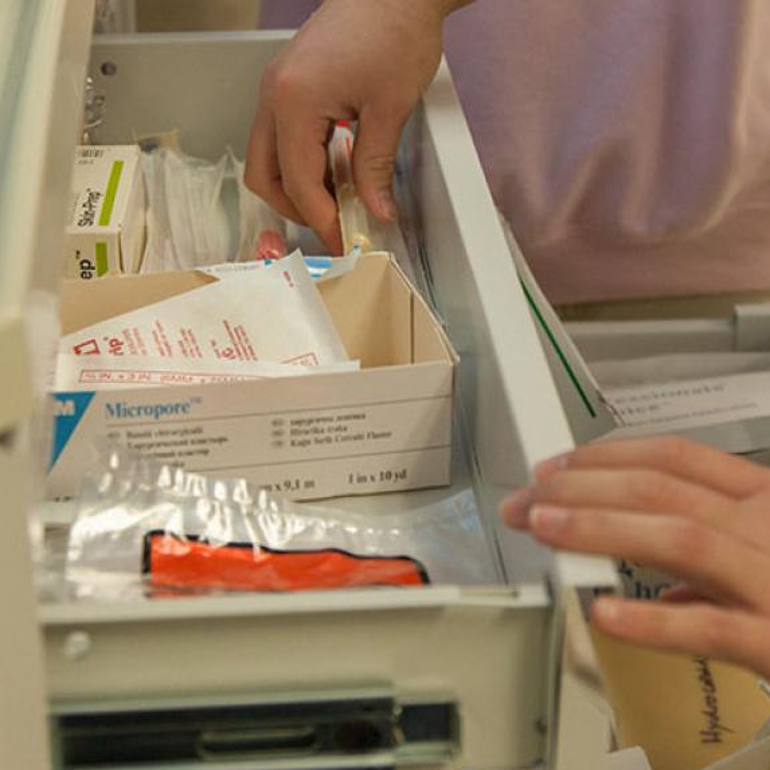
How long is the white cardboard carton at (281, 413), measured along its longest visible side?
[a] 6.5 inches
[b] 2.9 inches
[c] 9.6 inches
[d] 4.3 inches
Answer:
[a] 6.5 inches
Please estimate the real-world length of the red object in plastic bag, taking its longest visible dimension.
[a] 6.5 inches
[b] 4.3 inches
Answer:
[b] 4.3 inches
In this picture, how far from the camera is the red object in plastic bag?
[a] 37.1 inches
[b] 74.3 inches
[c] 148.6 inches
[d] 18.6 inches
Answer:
[a] 37.1 inches
